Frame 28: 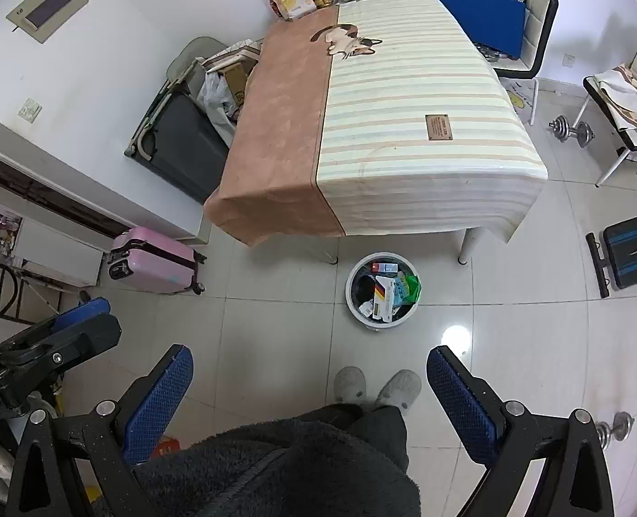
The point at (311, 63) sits 656 mm from the camera.
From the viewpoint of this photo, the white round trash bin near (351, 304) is 862 mm away.
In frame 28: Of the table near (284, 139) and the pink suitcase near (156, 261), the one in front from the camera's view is the table.
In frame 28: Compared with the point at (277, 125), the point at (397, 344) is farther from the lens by 398 mm.
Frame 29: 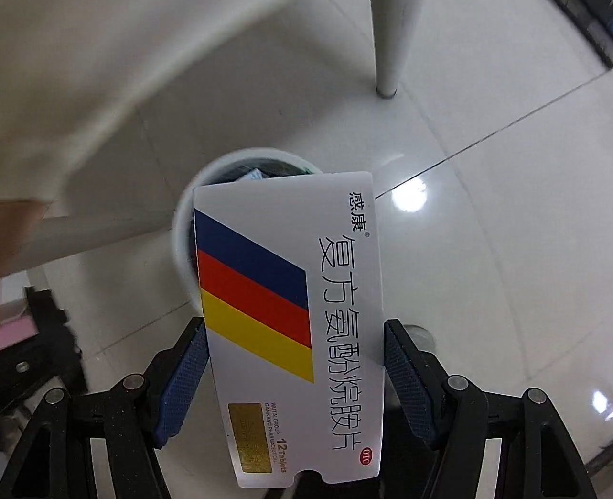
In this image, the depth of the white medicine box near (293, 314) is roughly 113 mm.
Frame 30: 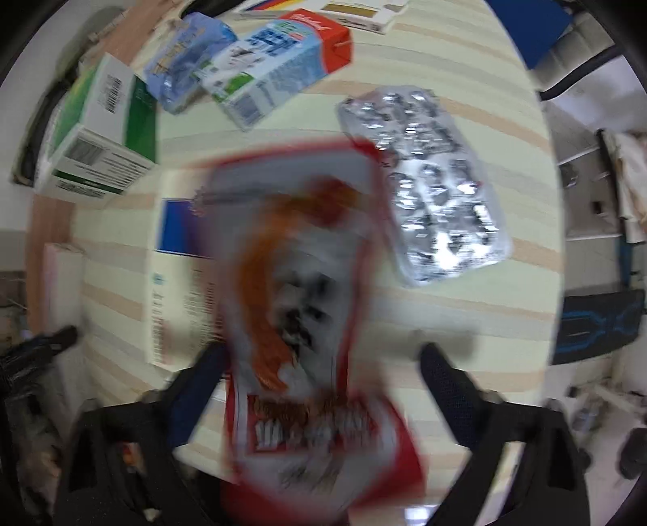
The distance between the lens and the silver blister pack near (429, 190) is 109 mm.
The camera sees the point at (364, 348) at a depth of 114 mm.
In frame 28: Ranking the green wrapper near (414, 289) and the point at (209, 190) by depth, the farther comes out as the point at (209, 190).
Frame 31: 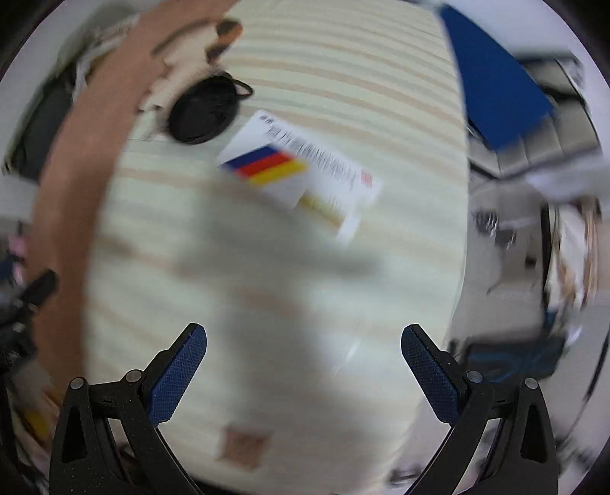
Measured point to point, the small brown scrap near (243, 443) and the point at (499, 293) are 1308 mm apart.
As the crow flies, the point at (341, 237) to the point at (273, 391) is 157 mm.
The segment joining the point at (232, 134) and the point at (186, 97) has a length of 90 mm.
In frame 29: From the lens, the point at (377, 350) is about 116 mm away.
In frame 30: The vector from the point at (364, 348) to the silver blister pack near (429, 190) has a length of 82 mm.
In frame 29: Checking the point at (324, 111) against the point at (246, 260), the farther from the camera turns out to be the point at (324, 111).
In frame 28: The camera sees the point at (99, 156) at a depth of 833 mm.
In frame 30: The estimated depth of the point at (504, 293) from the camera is 106 mm.
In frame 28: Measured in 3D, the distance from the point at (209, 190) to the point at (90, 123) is 711 mm.
